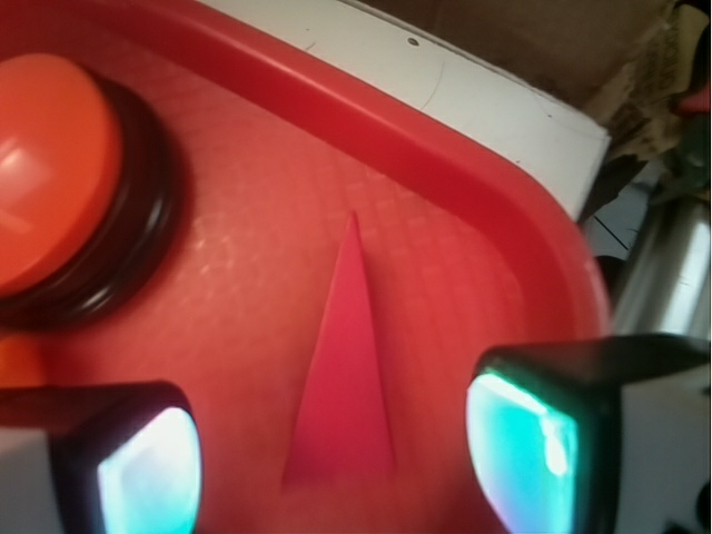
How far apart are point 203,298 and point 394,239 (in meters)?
0.063

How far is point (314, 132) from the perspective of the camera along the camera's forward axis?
4.85 inches

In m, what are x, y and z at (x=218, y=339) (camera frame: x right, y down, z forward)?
(-0.037, 0.021, 0.112)

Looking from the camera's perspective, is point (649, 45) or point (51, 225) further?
point (649, 45)

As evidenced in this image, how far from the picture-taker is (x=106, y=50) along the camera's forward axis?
129 mm

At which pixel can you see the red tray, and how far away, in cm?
(446,200), 11.7 cm

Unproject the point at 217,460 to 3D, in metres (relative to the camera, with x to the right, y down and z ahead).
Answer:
(-0.036, 0.055, 0.106)

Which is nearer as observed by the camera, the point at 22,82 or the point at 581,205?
the point at 22,82

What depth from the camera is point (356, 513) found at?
0.104 metres

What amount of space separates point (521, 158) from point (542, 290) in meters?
0.051

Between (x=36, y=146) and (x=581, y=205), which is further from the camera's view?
(x=581, y=205)

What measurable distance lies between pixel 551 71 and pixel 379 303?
0.115 metres

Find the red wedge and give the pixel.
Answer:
[339,378]

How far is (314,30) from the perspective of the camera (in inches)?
5.45

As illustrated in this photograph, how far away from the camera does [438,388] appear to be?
11.0 centimetres

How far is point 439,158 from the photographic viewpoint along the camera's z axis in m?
0.107

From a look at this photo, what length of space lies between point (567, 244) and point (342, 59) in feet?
0.339

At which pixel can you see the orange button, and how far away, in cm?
[50,166], 8.7 cm

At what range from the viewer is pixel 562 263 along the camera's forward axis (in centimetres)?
10.5

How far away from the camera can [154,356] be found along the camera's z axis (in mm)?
111
